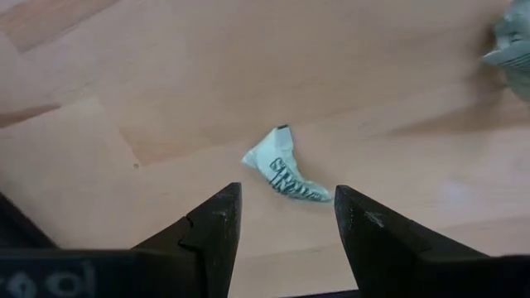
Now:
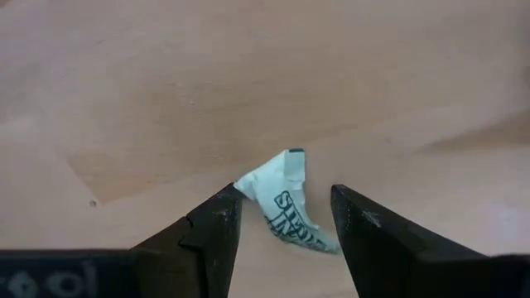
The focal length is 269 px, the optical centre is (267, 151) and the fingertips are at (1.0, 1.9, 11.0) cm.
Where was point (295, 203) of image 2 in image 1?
[288, 166]
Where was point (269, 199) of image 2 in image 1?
[267, 165]
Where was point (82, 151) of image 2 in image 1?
[132, 126]
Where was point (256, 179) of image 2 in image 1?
[255, 153]
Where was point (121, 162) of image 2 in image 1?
[161, 134]
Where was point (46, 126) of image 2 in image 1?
[107, 106]
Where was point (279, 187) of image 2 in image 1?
[274, 156]
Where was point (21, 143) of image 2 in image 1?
[87, 118]
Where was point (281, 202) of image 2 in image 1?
[275, 167]
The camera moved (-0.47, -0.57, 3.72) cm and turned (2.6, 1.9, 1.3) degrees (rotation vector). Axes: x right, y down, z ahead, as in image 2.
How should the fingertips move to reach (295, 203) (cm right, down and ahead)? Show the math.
In image 1: (288, 166)
Lens distortion: small
Without the rotation = (288, 166) rotated by (-2.6, -1.9, -1.3) degrees = (280, 178)
Disparity in y = 178 - 203 = -25 px
Pixels from centre = 178 - 151 = 27 px
Depth = (focal length · move down - pixels from centre · move ahead) / disparity = (269 · (-0.57) - 27 · 3.72) / (-25) = (-153.33 - 100.44) / (-25) = -253.77 / (-25) = 10.2 cm
Right of the camera = (x - centre x) · depth / focal length = (295 - 267) · 10.2 / 269 = 1.1 cm
Down from the camera = (y - centre y) · depth / focal length = (203 - 151) · 10.2 / 269 = 2.0 cm
From the fingertips = (right, down, depth) - fingertips = (1.1, 2.0, 10.2) - (1.0, 1.9, 11.0) = (0.1, 0.1, -0.8) cm
If I closed now, would that point be between the fingertips? yes
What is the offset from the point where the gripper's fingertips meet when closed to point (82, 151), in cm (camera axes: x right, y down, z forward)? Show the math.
In image 1: (132, 126)
Lens distortion: small
Without the rotation = (132, 126) rotated by (-2.6, -1.9, -1.3) degrees = (121, 141)
Disparity in x = 121 - 82 = 39 px
Pixels from centre = 121 - 267 = -146 px
Depth = (focal length · move right - pixels from centre · move ahead) / disparity = (269 · (-0.47) - (-146) · 3.72) / 39 = (-126.43 - (-543.12)) / 39 = 416.69 / 39 = 10.7 cm
Right of the camera = (x - centre x) · depth / focal length = (82 - 267) · 10.7 / 269 = -7.4 cm
Down from the camera = (y - centre y) · depth / focal length = (151 - 151) · 10.7 / 269 = 0.0 cm
From the fingertips = (right, down, depth) - fingertips = (-7.4, 0.0, 10.7) - (1.0, 1.9, 11.0) = (-8.4, -1.9, -0.3) cm
If I closed now, would that point be between the fingertips? no
